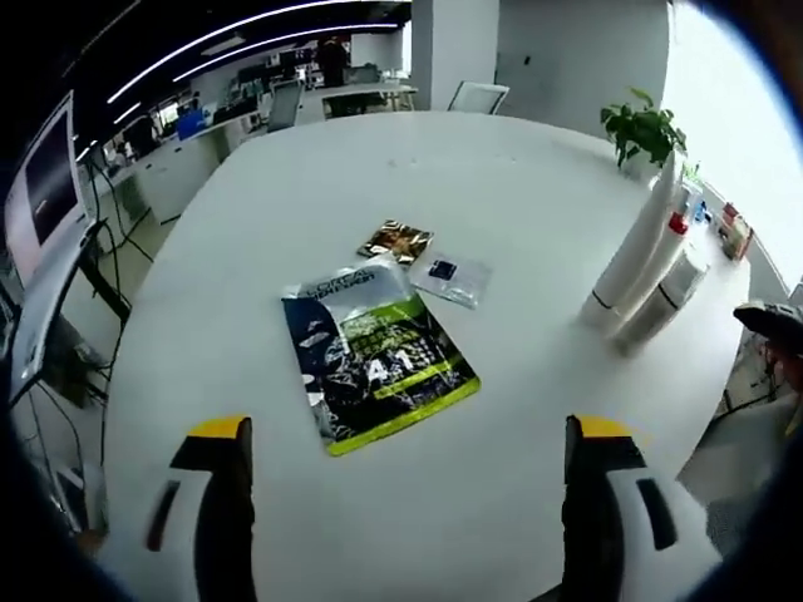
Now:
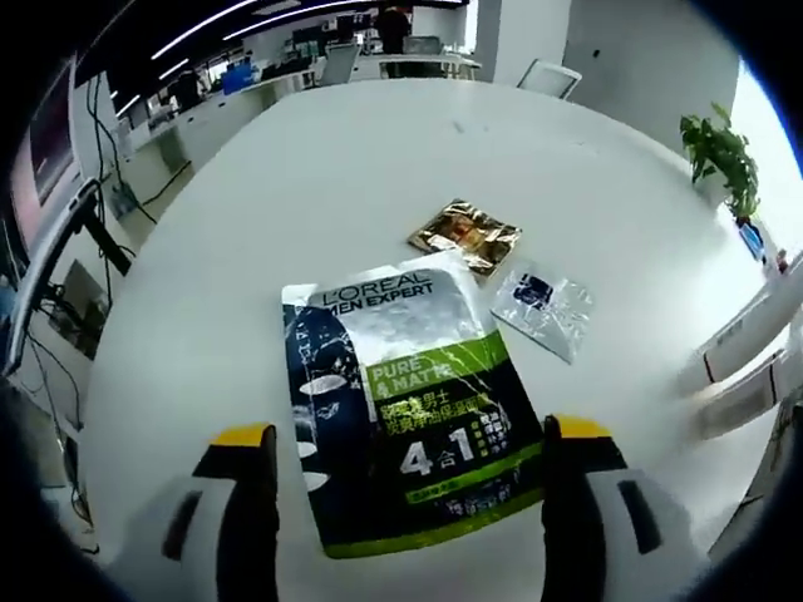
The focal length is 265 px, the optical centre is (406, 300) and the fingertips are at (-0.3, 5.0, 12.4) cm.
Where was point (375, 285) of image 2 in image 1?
[339, 279]
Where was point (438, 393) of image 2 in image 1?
[384, 331]
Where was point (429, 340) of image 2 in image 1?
[377, 304]
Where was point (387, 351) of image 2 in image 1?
[352, 313]
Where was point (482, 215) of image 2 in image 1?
[406, 227]
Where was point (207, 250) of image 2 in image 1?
[209, 273]
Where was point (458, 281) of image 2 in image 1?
[392, 271]
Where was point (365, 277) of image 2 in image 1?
[332, 276]
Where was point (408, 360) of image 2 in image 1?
[365, 316]
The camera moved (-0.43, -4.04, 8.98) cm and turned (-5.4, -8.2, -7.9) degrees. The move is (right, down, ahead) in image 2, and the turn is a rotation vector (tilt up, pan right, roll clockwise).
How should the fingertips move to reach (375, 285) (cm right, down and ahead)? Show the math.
Same point in image 1: (339, 279)
Lens distortion: small
Corrected for the turn = (339, 279) rotated by (5.4, 8.2, 7.9) degrees = (383, 248)
Parallax in y = 248 - 285 = -37 px
Pixels from centre = 248 - 300 = -52 px
Depth = (focal length * move down - pixels from centre * move ahead) / parallax = (265 * (-4.04) - (-52) * 8.98) / (-37) = (-1070.6 - (-466.96)) / (-37) = -603.64 / (-37) = 16.3 cm
Right of the camera = (x - centre x) * depth / focal length = (375 - 406) * 16.3 / 265 = -1.9 cm
Down from the camera = (y - centre y) * depth / focal length = (285 - 300) * 16.3 / 265 = -0.9 cm
From the fingertips = (right, down, depth) - fingertips = (-1.9, -0.9, 16.3) - (-0.3, 5.0, 12.4) = (-1.6, -5.9, 3.9) cm
Would closing now pinch that exact spot? no
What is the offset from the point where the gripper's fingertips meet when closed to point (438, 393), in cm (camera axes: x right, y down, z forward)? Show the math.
Same point in image 1: (384, 331)
Lens distortion: small
Corrected for the turn = (384, 331) rotated by (5.4, 8.2, 7.9) degrees = (420, 305)
Parallax in y = 305 - 393 = -88 px
Pixels from centre = 305 - 300 = 5 px
Depth = (focal length * move down - pixels from centre * move ahead) / parallax = (265 * (-4.04) - 5 * 8.98) / (-88) = (-1070.6 - 44.9) / (-88) = -1115.5 / (-88) = 12.7 cm
Right of the camera: about 1.6 cm
Down from the camera: about 4.6 cm
From the fingertips = (right, down, depth) - fingertips = (1.6, 4.6, 12.7) - (-0.3, 5.0, 12.4) = (1.9, -0.4, 0.3) cm
Would closing now pinch that exact spot? yes
